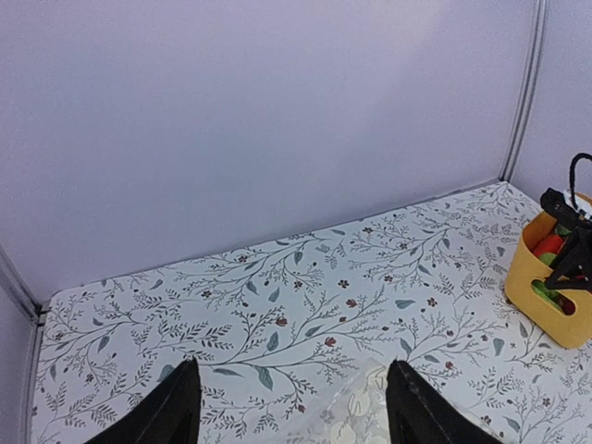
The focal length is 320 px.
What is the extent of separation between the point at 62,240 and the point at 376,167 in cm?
57.2

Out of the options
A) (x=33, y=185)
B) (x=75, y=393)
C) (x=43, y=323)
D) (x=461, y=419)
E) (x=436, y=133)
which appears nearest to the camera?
(x=461, y=419)

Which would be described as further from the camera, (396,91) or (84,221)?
(396,91)

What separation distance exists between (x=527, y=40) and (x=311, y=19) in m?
0.608

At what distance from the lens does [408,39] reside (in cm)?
45.7

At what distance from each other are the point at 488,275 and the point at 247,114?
18.91 inches

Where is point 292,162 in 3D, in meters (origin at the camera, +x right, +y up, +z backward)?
(0.000, 0.091, -0.510)

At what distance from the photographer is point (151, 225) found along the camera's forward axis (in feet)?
1.550

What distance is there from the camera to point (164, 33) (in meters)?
0.334

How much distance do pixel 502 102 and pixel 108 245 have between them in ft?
2.964

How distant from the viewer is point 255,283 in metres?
0.485

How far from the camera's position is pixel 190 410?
0.082 metres

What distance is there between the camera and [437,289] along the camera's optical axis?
0.460 metres

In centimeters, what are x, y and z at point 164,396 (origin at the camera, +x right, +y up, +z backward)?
(-3.4, -4.7, -6.9)

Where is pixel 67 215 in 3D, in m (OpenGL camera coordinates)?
(-0.349, 0.005, -0.403)

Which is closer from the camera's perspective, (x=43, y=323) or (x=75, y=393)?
(x=75, y=393)

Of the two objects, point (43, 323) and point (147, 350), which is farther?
point (43, 323)

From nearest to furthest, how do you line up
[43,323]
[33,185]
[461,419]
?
[461,419], [33,185], [43,323]

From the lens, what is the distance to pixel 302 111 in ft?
1.534

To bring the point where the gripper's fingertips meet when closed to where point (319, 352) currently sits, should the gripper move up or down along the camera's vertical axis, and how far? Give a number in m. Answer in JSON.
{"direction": "down", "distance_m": 0.123}

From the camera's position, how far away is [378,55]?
1.503 feet

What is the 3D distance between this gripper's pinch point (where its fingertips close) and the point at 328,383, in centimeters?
29.7

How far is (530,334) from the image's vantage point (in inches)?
14.39

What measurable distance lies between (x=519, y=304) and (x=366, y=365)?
26.9 centimetres

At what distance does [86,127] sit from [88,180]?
0.266ft

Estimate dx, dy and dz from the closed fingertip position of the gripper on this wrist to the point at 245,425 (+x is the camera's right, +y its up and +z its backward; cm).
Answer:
(-5.4, -18.3, -21.0)

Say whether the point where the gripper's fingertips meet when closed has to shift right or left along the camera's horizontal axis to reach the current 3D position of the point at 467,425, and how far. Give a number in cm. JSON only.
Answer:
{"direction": "right", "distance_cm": 4.1}
